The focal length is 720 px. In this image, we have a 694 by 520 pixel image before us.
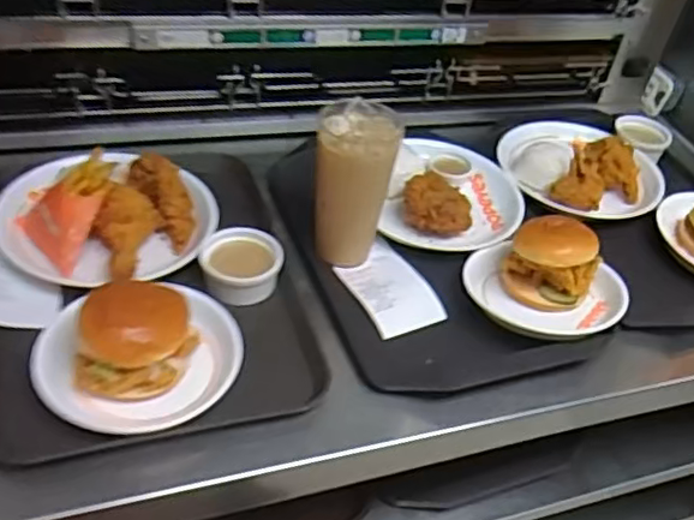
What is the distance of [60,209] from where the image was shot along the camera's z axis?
2.349ft

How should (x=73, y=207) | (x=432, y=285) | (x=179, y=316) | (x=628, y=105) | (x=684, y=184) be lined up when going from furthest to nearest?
1. (x=628, y=105)
2. (x=684, y=184)
3. (x=432, y=285)
4. (x=73, y=207)
5. (x=179, y=316)

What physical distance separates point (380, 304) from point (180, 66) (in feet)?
1.22

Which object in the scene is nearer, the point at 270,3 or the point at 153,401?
the point at 153,401

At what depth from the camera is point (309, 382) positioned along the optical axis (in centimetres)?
66.7

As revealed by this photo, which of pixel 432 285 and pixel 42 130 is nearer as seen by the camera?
pixel 432 285

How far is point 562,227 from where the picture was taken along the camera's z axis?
0.75 m

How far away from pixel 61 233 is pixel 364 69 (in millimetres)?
441

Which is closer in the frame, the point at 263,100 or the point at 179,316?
the point at 179,316

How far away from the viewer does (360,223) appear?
0.77 m

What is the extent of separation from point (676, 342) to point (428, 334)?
287mm

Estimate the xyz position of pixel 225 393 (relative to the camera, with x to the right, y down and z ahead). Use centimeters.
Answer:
(-11.0, 12.1, 64.5)

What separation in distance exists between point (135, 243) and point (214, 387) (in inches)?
7.37

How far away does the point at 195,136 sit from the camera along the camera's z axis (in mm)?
1012

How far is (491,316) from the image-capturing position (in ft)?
2.47

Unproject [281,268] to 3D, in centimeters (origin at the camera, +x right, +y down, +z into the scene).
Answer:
(-6.7, 1.0, 74.4)

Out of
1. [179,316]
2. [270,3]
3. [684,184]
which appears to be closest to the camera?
[179,316]

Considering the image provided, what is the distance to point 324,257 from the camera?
0.79 metres

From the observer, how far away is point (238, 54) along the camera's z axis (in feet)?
2.89

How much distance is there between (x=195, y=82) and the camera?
880mm

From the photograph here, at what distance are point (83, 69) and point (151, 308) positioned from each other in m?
0.38

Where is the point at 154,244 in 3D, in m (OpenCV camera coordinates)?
(-0.207, -0.016, 0.781)

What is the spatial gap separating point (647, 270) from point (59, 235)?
2.226 feet
